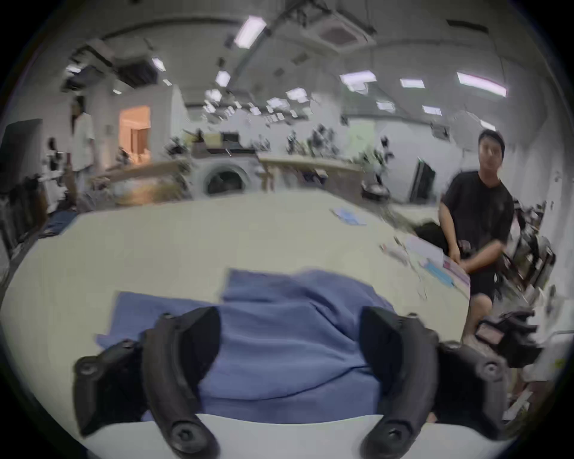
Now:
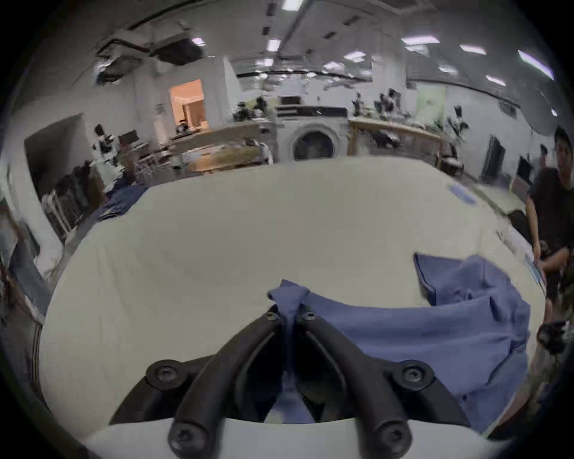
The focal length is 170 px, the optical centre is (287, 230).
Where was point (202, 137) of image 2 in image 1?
[133, 170]
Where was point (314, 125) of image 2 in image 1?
[227, 165]
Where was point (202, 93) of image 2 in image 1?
[149, 121]
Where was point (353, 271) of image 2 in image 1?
[177, 279]
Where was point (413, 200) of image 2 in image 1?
[275, 226]
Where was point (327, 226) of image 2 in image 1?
[178, 249]
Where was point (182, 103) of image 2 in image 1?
[131, 128]
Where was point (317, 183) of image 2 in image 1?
[194, 216]
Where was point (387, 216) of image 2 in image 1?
[235, 240]
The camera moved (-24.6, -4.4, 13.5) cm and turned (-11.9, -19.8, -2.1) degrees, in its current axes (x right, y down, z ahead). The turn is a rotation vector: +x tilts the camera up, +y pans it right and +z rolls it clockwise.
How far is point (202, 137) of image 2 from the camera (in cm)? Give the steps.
Same point in image 1: (133, 170)
Lens distortion: too large to triangulate
Depth ~ 106.7 cm
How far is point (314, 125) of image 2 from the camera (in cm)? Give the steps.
Same point in image 1: (227, 165)
Lens distortion: too large to triangulate
Depth ~ 111.9 cm
